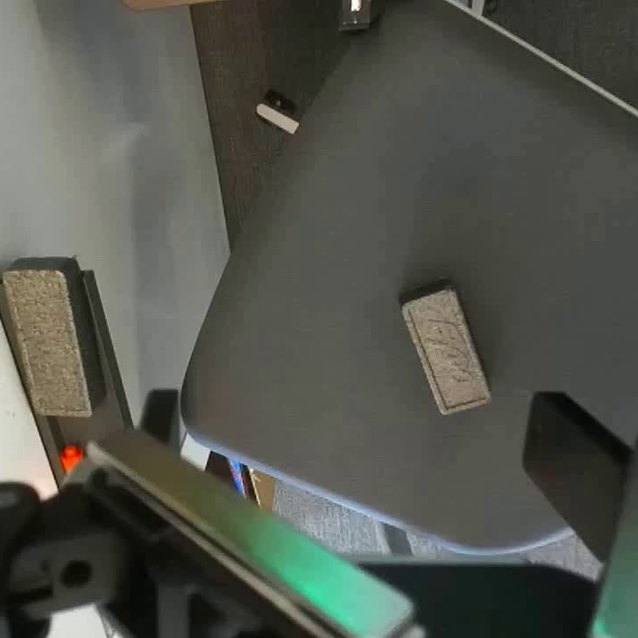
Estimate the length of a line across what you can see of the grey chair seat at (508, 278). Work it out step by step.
Real size: about 45.8 cm
Edge pixels: (369, 512), (614, 101)
Size in the image = sqrt((614 - 369)^2 + (512 - 101)^2) = 478 px
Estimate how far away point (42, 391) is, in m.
0.53
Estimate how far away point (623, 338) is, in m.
0.58
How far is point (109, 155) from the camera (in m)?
0.81
